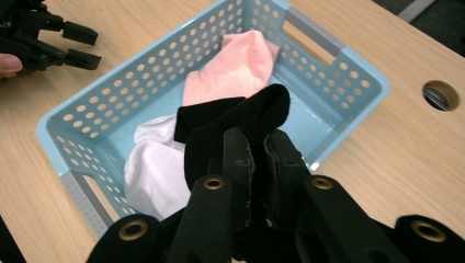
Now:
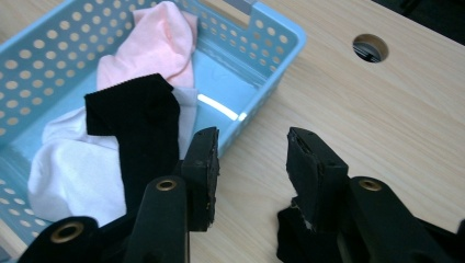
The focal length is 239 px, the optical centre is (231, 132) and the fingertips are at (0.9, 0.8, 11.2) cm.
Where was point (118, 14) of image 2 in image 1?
[212, 37]
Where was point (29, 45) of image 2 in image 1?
[145, 61]
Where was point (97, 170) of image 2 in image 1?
[179, 173]
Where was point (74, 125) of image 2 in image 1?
[161, 129]
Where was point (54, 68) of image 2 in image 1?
[154, 79]
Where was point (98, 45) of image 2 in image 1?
[189, 62]
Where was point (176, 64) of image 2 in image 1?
[253, 86]
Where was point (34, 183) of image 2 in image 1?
[130, 177]
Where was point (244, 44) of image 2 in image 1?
[320, 79]
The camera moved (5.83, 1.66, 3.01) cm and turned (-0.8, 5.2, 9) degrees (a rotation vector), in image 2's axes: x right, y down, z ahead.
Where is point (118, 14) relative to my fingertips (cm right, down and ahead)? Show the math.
Match in image 1: (212, 37)
Lens distortion: small
With the camera's turn undone = (212, 37) rotated by (0.8, -5.2, -9) degrees = (175, 38)
Shift in x = 175 - 118 = 57 px
Pixels from centre = 175 - 231 = -56 px
Depth = (focal length * move right - pixels from centre * move ahead) / shift = (239 * 5.83 - (-56) * 3.01) / 57 = (1393.37 - (-168.56)) / 57 = 1561.93 / 57 = 27.4 cm
Right of the camera = (x - centre x) * depth / focal length = (118 - 231) * 27.4 / 239 = -13.0 cm
Down from the camera = (y - centre y) * depth / focal length = (14 - 132) * 27.4 / 239 = -13.5 cm
From the fingertips = (right, down, depth) - fingertips = (-13.0, -13.5, 27.4) - (0.9, 0.8, 11.2) = (-13.9, -14.3, 16.2) cm
Between the fingers? no
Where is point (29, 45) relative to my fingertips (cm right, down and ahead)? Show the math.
Match in image 1: (145, 61)
Lens distortion: small
With the camera's turn undone = (145, 61) rotated by (0.8, -5.2, -9) degrees = (108, 71)
Shift in x = 108 - 29 = 79 px
Pixels from centre = 108 - 231 = -123 px
Depth = (focal length * move right - pixels from centre * move ahead) / shift = (239 * 5.83 - (-123) * 3.01) / 79 = (1393.37 - (-370.23)) / 79 = 1763.6 / 79 = 22.3 cm
Right of the camera ~ -19.1 cm
Down from the camera ~ -8.2 cm
From the fingertips = (right, down, depth) - fingertips = (-19.1, -8.2, 22.3) - (0.9, 0.8, 11.2) = (-20.0, -9.0, 11.1) cm
Between the fingers? no
